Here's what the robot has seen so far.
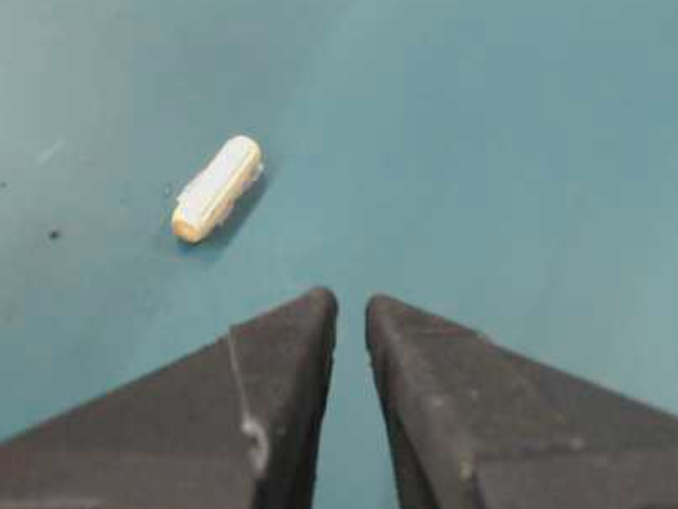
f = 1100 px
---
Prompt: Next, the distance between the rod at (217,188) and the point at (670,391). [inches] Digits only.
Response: 4.1

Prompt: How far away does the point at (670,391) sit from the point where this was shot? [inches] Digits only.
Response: 9.2

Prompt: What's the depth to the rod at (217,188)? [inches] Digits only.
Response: 8.8

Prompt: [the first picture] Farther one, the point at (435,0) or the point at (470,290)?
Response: point at (435,0)

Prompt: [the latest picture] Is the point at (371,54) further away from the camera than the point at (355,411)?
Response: Yep

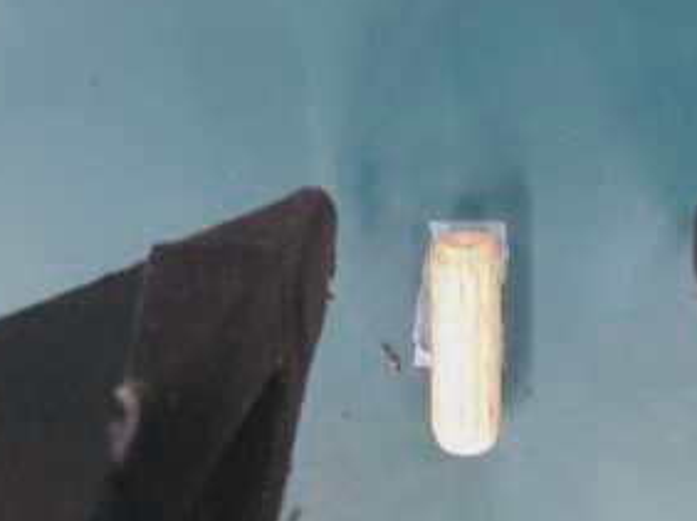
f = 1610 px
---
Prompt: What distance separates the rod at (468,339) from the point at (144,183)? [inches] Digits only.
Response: 1.5

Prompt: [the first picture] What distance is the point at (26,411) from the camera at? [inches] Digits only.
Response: 7.9

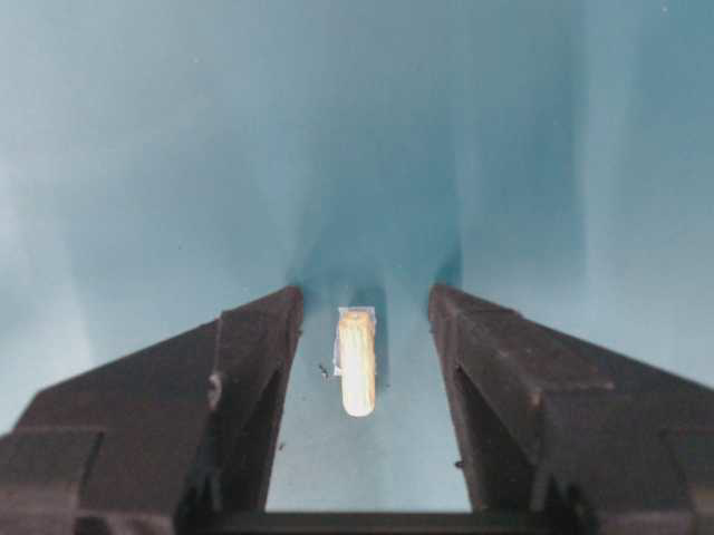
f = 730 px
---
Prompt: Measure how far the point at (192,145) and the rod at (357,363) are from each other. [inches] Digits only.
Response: 2.4

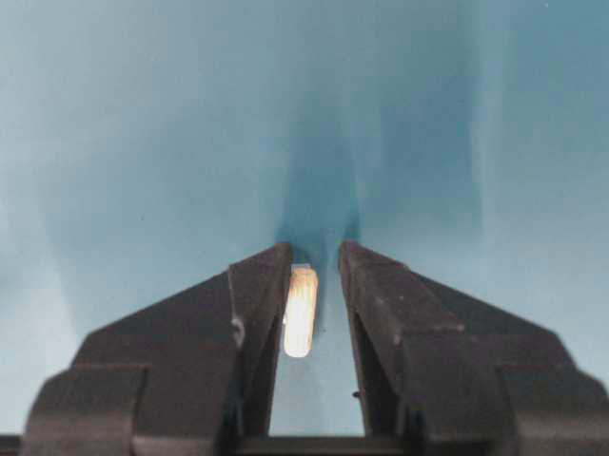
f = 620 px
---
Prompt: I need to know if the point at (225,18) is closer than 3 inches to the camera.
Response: Nope

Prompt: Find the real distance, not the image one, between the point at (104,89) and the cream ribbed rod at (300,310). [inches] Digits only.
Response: 3.0

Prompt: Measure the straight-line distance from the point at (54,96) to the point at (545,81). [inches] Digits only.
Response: 4.8

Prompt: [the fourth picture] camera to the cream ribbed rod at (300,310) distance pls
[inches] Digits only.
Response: 6.7

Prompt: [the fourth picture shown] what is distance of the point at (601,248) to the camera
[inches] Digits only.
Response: 6.5

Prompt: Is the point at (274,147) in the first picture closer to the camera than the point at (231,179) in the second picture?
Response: Nope

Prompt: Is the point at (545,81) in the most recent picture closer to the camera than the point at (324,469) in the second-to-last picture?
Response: Yep

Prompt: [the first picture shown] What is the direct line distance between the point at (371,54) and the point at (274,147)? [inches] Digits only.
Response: 1.5

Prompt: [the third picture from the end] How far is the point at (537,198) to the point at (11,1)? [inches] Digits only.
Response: 2.3

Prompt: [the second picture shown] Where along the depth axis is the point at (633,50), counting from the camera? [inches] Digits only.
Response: 6.6

